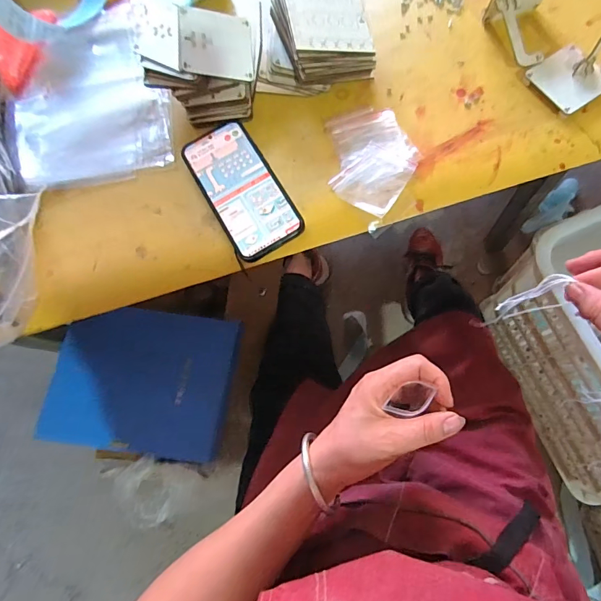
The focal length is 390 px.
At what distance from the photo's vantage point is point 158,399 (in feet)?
2.57

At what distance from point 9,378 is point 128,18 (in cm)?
109.9

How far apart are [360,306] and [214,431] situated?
1.896 feet

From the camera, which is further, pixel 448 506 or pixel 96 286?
pixel 96 286

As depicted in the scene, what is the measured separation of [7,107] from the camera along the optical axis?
54.6cm

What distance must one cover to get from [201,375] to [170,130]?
0.46 m

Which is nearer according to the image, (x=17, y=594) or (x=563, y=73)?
(x=563, y=73)

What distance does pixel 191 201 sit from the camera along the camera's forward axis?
455 mm

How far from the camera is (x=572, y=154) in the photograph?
0.40m

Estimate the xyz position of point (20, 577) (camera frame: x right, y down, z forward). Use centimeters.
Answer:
(-70.5, 72.2, 113.7)

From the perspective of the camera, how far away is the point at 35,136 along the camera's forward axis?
1.707ft

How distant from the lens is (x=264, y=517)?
0.34m

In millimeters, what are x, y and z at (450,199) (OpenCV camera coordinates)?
(171, -112, 413)

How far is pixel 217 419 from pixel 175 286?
40.1 cm

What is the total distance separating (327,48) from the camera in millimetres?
417

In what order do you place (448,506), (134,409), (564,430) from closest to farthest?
(448,506), (564,430), (134,409)

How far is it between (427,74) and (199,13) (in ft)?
0.86

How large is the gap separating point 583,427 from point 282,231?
508 millimetres

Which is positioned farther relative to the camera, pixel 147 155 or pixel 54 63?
pixel 54 63

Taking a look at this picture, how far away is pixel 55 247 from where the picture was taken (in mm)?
474

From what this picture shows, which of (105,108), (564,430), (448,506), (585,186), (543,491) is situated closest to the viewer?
(448,506)

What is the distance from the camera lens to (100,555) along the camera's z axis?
1.12 meters

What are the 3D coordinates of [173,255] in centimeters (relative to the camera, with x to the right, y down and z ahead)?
(-13.0, -4.9, 45.0)
